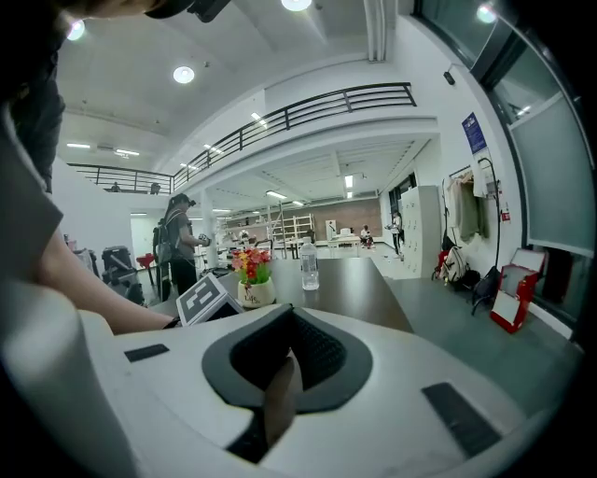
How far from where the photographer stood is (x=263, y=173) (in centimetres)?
318.1

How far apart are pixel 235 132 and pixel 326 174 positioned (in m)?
2.57

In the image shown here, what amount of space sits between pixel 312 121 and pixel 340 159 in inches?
43.55

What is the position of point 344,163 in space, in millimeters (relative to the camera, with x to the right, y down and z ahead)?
(1222, -1783, 3160)

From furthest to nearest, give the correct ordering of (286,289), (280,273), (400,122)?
(400,122) > (280,273) > (286,289)

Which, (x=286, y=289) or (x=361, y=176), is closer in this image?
(x=286, y=289)

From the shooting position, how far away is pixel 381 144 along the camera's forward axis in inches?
90.53

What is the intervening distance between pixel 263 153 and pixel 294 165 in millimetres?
837

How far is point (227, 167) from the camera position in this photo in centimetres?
278.1

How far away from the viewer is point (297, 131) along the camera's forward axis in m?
2.06

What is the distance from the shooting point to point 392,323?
25.5cm

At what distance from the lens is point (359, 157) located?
2.87 meters

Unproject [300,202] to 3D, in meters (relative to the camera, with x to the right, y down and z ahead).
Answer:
(0.209, -1.276, 5.231)

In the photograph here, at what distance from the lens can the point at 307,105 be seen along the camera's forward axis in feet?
7.20

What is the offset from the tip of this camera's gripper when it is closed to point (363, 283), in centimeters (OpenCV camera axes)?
(27.1, 13.1, 39.3)

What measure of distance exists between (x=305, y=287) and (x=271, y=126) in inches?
127.01

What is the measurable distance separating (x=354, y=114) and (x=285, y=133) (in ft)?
3.85

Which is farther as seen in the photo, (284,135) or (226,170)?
(226,170)

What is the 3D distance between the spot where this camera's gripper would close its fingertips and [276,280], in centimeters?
57.9

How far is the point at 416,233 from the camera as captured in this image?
215.2cm

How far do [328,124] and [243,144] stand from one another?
2036 mm

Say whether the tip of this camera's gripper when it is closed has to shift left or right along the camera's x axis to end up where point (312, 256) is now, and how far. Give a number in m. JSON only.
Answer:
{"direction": "right", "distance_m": 0.065}

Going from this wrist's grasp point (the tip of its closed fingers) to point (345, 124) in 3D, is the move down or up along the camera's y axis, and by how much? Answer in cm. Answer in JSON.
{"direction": "up", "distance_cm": 178.6}

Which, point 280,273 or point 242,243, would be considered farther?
point 242,243

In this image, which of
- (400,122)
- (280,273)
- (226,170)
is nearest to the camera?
(280,273)

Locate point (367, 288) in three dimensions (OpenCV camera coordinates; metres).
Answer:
(0.253, 0.187, 0.448)

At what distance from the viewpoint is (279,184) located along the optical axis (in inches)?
150.65
